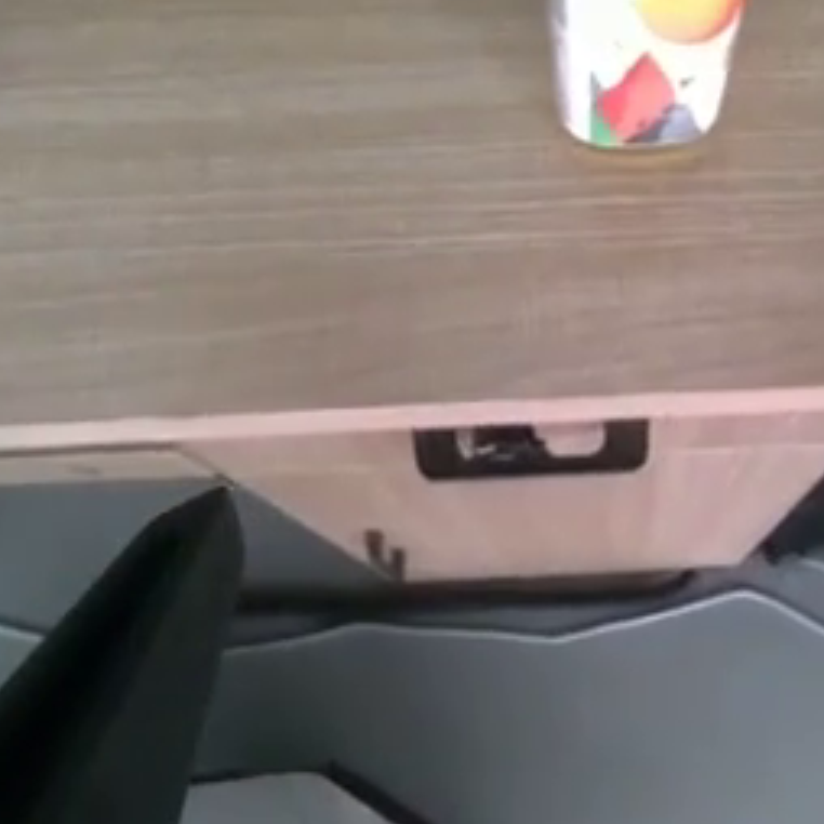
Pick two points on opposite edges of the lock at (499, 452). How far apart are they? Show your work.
True size ≈ 10.4 cm
Opposite edges: (417, 457), (647, 445)
Size in the image = √((647 − 417)² + (457 − 445)²) = 230 px
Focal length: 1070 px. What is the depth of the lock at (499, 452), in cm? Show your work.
Distance from the camera = focal length × true size ÷ size in the image = 1070 × 10.4 ÷ 230 = 48.4 cm
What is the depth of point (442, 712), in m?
1.078
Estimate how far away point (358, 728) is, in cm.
107.5
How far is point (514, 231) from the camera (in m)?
0.395
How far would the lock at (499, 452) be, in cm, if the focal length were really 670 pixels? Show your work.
Distance from the camera = focal length × true size ÷ size in the image = 670 × 10.4 ÷ 230 = 30.3 cm
